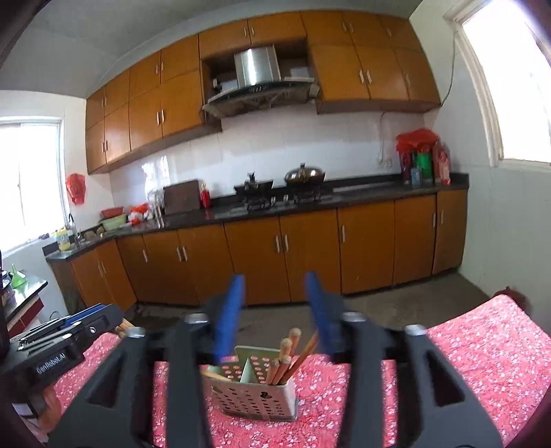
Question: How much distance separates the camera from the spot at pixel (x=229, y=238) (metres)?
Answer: 1.408 metres

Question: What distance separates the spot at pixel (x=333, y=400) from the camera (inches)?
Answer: 10.0 inches

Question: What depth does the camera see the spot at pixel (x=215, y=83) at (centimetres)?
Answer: 156.9 centimetres

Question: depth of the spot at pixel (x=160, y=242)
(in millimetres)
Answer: 1475 millimetres

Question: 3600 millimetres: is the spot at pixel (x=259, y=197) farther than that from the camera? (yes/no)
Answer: no

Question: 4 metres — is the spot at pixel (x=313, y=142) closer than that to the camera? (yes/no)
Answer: yes

